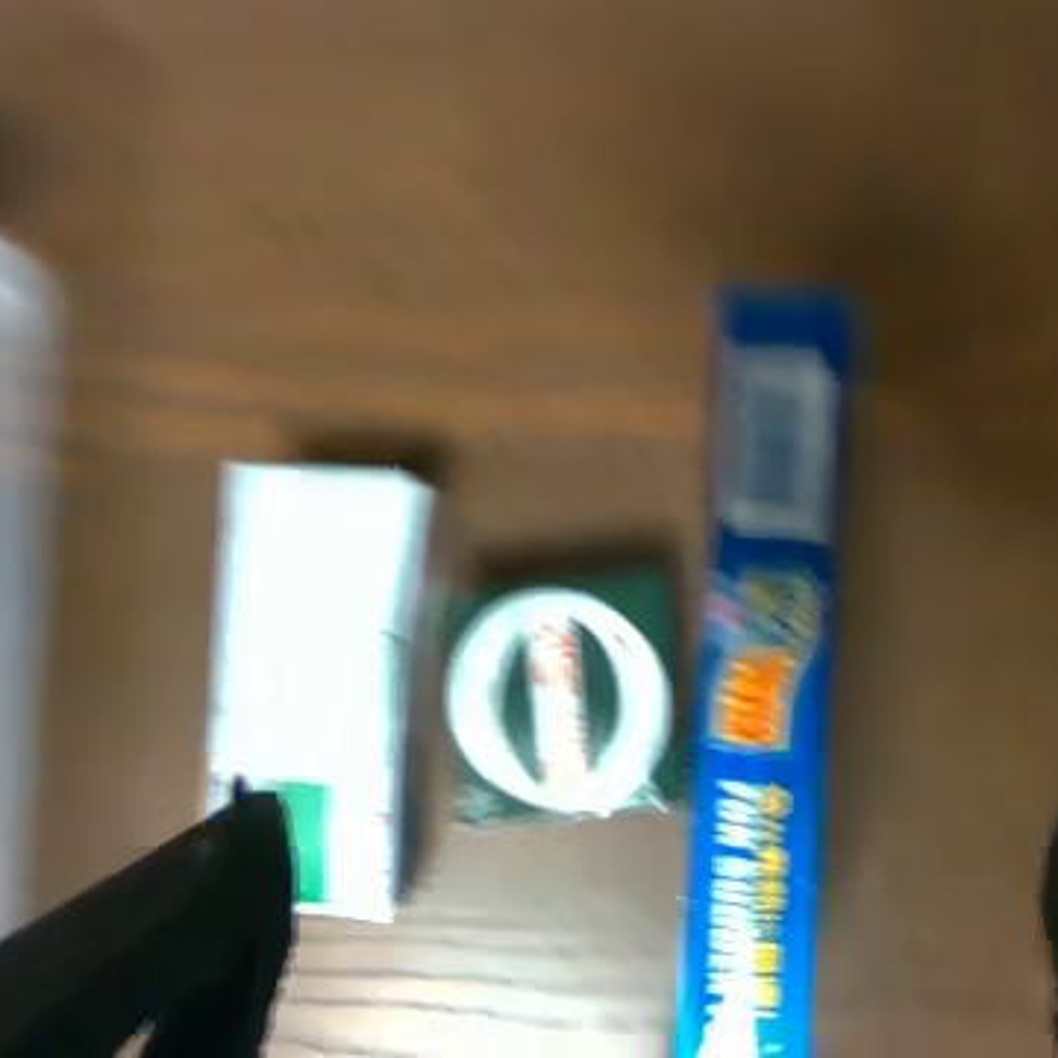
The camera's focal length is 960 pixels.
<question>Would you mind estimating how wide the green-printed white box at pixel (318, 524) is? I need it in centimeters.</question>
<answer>5.2</answer>
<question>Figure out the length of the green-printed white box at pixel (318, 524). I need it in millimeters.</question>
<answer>118</answer>
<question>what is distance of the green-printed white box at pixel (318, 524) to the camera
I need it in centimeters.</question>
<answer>25.9</answer>
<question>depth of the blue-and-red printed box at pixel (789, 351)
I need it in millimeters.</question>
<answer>181</answer>
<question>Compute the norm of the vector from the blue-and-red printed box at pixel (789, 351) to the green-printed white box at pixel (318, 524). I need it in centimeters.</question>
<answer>14.5</answer>
